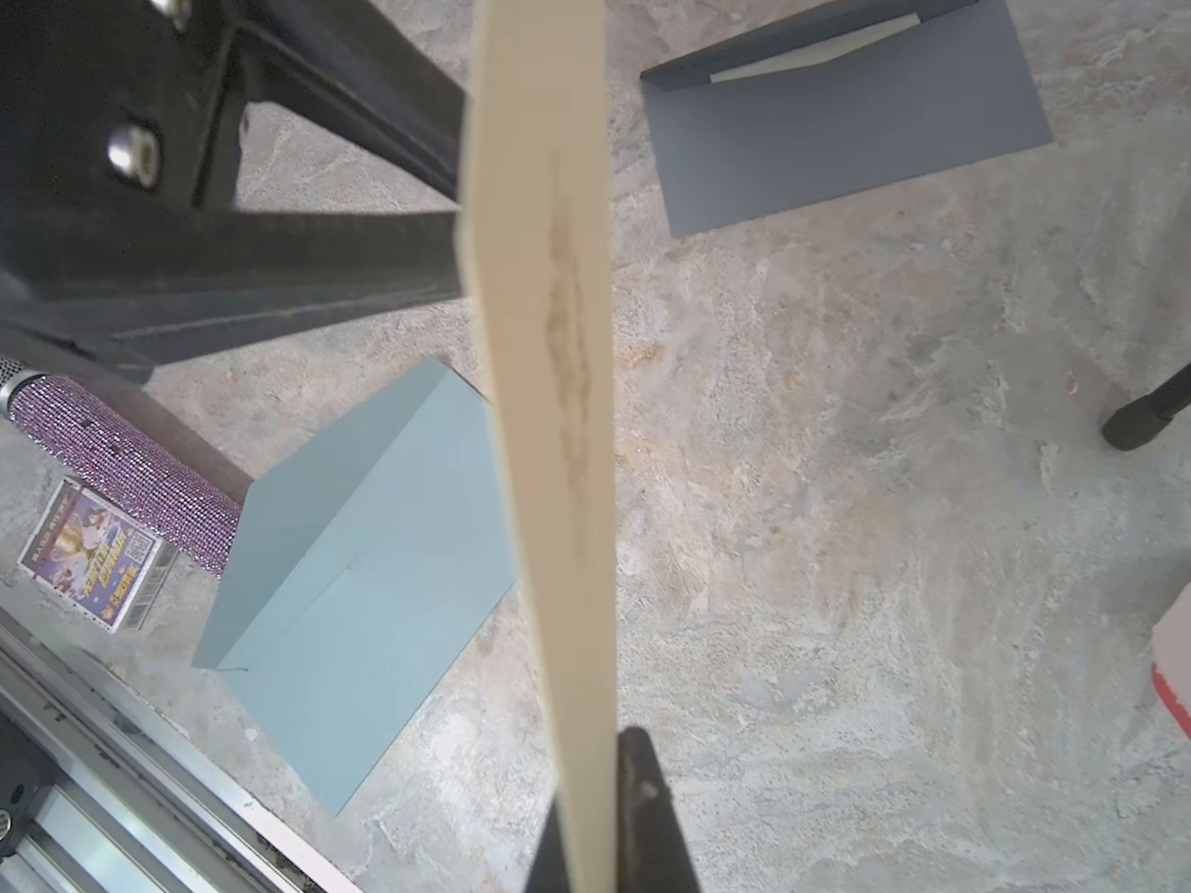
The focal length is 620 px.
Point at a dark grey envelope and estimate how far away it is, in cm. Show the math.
Pixel: (923, 102)
Opposite edges: (652, 145), (1021, 52)
Apparent span = √((1021 − 652)² + (145 − 52)²) = 381 px
Actual span ≈ 22.7 cm
Distance from the camera = focal length × actual span ÷ apparent span = 620 × 22.7 ÷ 381 = 36.9 cm
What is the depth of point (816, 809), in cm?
30.8
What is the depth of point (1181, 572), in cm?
30.2
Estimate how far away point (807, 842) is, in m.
0.30
